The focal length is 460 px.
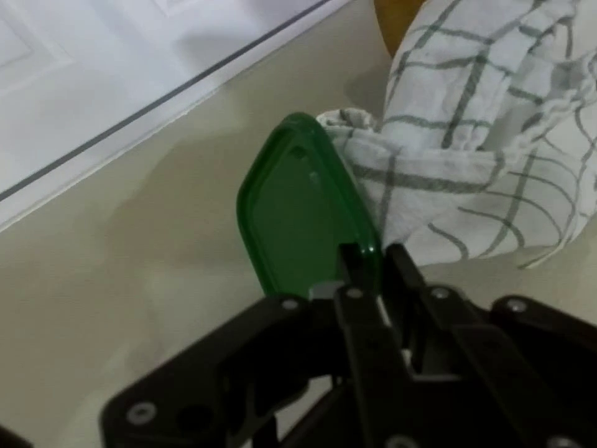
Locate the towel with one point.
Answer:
(476, 118)

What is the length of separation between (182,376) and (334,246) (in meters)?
0.101

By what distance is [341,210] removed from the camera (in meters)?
0.172

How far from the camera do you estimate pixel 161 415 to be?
0.269 feet

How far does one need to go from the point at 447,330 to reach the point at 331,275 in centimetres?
8.4

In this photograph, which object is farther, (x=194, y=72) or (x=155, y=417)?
(x=194, y=72)

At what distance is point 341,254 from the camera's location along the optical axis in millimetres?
158

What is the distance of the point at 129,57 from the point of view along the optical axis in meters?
0.733

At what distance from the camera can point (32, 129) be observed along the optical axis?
639mm

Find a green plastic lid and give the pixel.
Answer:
(295, 212)

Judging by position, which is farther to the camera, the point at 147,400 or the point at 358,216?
the point at 358,216

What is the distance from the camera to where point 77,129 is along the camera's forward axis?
68.1cm

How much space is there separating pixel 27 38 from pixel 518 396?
748 mm

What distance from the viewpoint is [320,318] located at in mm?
124

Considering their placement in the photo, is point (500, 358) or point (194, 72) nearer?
point (500, 358)

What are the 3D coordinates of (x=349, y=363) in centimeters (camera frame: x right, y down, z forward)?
(1.0, 2.8, 9.3)

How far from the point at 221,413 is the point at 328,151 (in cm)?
11.6

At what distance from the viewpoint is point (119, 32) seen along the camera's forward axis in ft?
2.355

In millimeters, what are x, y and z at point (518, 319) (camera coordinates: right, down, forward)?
(55, 24, 116)
